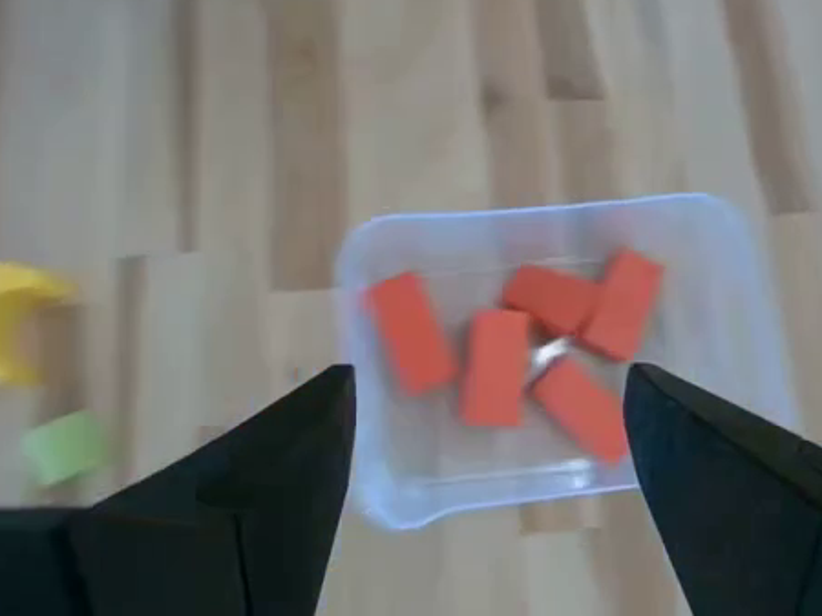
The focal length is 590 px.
Operator: Relative to the gripper, how far over to the left or right is the yellow block at (17,287)?
[A] right: 231 mm
[B] left: 231 mm
Robot: B
Operator: Which side of the fingers is the small red block at (631,287) on, and how far over?
[A] right: 100 mm
[B] left: 100 mm
Robot: A
Operator: How far forward is the yellow block at (17,287), measured from the fingertips along where the gripper points?
[A] 192 mm
[B] 74 mm
[C] 310 mm
[D] 119 mm
Robot: A
